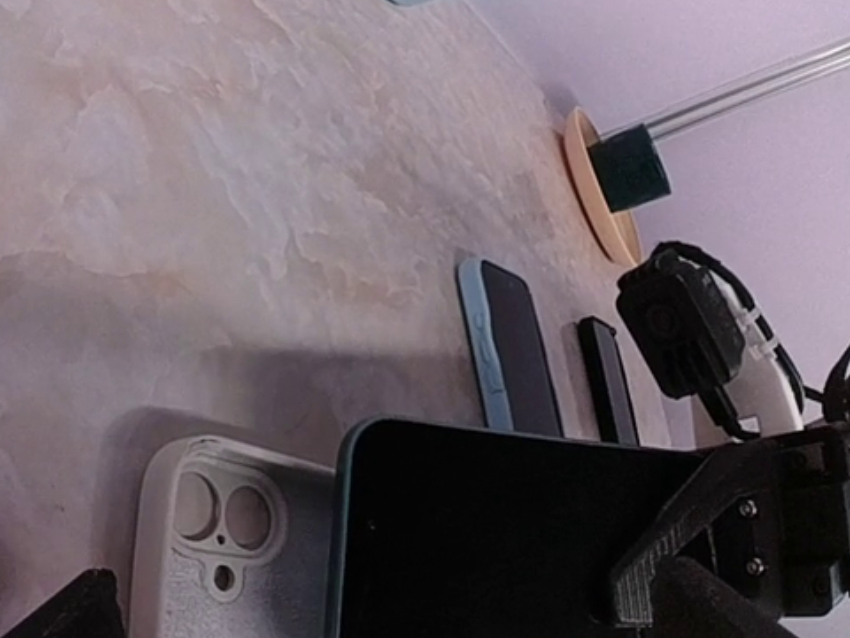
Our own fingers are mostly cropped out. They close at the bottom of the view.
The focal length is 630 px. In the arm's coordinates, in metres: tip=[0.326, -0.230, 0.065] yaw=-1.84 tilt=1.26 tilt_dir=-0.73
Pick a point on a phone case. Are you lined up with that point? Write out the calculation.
Phone case: at (229, 596)
Going straight down, the gripper lands at: (176, 610)
Offset right in the image ≈ 0.015 m
Offset up in the image ≈ 0.005 m
Image right, in the arm's axes = (cos(yaw), sin(yaw)) = (cos(-1.84), sin(-1.84)) = (-0.266, -0.964)
Image up, in the arm's axes = (-sin(yaw), cos(yaw)) = (0.964, -0.266)
Move = offset right × image right + offset up × image up = 0.015 × (-0.266, -0.964) + 0.005 × (0.964, -0.266) = (0.001, -0.016) m
New position = tip + move = (0.326, -0.230) + (0.001, -0.016) = (0.327, -0.246) m
Length of the move = √(0.001² + (-0.016)²) = 0.016 m
Lined up (within 0.02 m)? 0.016 < 0.02, so yes
